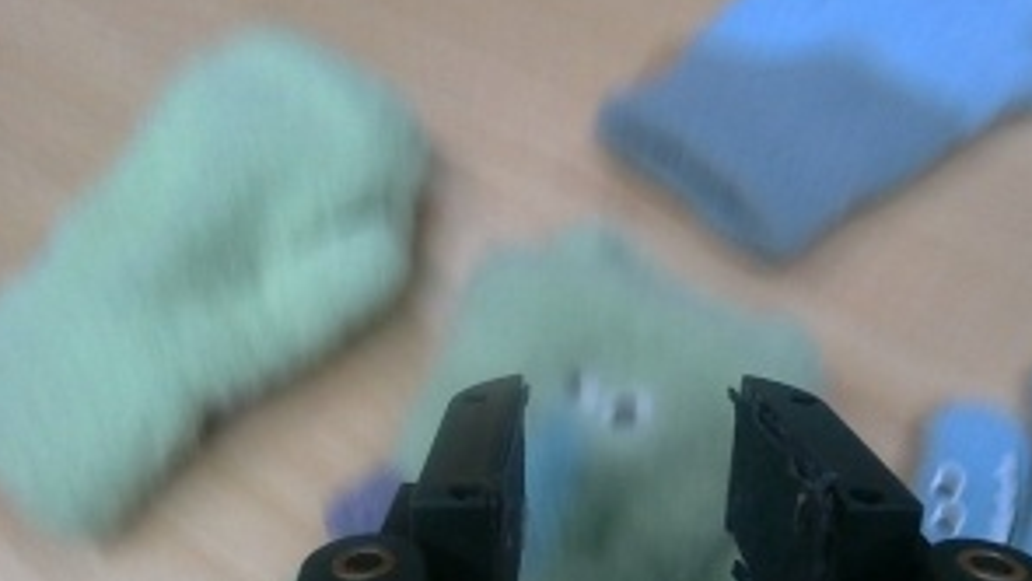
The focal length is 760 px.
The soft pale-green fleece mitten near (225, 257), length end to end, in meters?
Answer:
0.108 meters
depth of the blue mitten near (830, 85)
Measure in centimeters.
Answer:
17.3 centimeters
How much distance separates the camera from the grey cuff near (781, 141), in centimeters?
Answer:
16.4 centimeters
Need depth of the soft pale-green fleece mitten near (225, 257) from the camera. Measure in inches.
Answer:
5.9 inches
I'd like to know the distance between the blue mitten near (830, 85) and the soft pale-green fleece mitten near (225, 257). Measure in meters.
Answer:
0.138 meters
